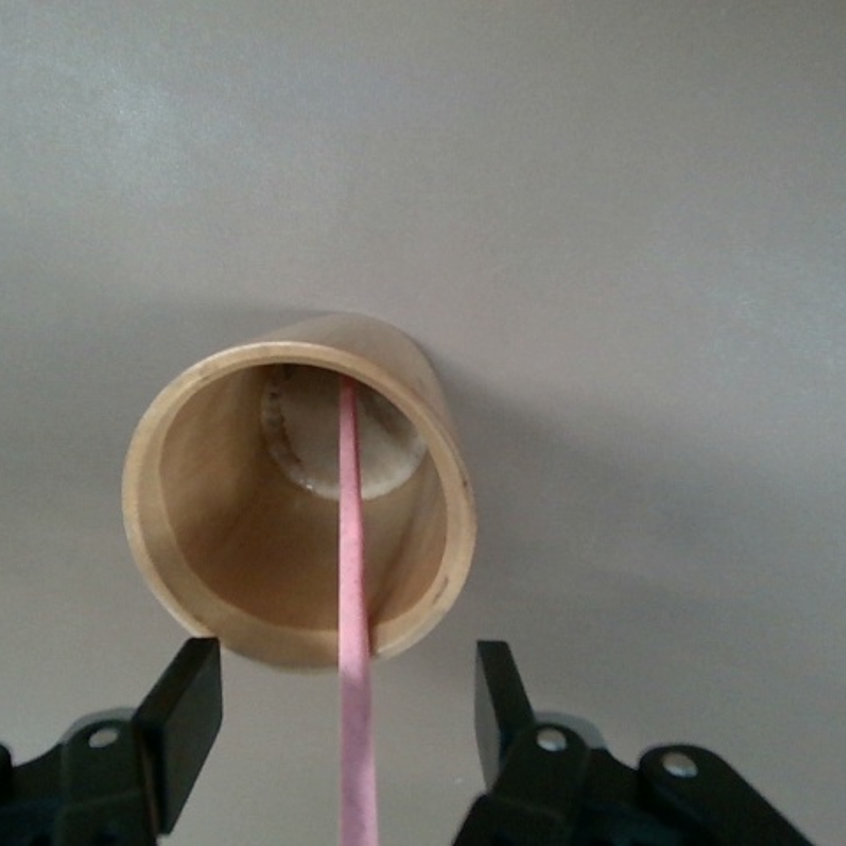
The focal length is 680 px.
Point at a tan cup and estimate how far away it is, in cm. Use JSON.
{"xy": [230, 476], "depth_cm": 20.7}
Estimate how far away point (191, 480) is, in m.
0.17
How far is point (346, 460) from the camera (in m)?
0.21
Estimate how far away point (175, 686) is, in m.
0.13
